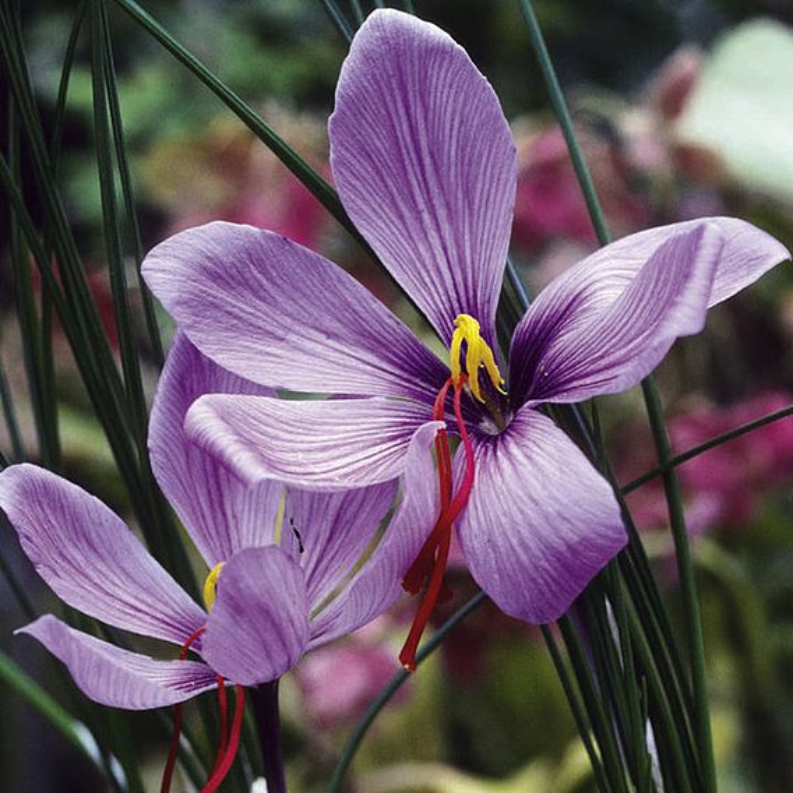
[INFO] object length the curved red thread at [439, 534] (metres): 0.029
[INFO] required jaw opening for the curved red thread at [439, 534] (metres): 0.002
[INFO] the crocus flower at [453, 272] width estimate (metres): 0.057
[INFO] the purple petal at [425, 165] physical width (metres): 0.019
[INFO] the yellow anther at [472, 355] z distance from camera (metres): 0.192
